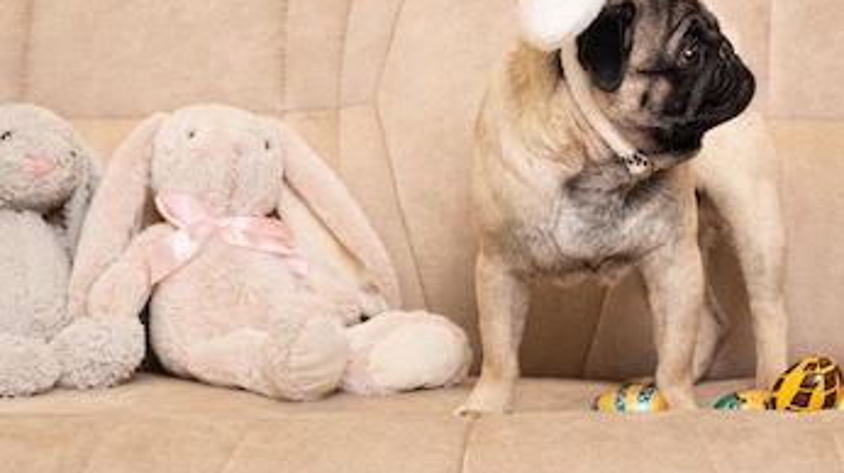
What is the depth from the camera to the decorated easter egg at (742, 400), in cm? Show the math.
Edge pixels: (713, 402), (772, 402)
Real size across the line of sight ≈ 5.2 cm
Size in the image = 772 − 713 = 59 px
Focal length ≈ 1810 px
Distance from the camera = focal length × real size ÷ size in the image = 1810 × 5.2 ÷ 59 = 159.5 cm
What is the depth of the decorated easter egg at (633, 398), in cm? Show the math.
Edge pixels: (592, 403), (666, 403)
Real size across the line of sight ≈ 6.6 cm
Size in the image = 666 − 592 = 74 px
Distance from the camera = focal length × real size ÷ size in the image = 1810 × 6.6 ÷ 74 = 161.4 cm
